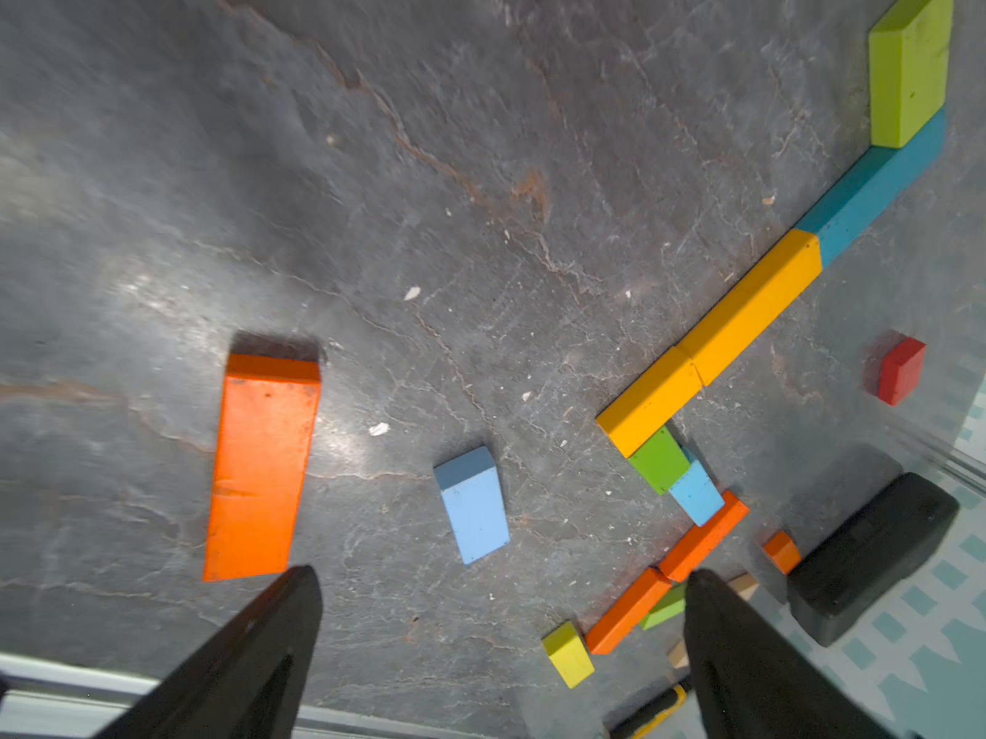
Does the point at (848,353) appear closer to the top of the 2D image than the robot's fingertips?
yes
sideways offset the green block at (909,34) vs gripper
right: 18.2 centimeters
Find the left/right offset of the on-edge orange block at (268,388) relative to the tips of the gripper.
left: 7.5 centimeters
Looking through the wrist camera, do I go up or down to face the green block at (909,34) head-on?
up
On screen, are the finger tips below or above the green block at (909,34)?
below
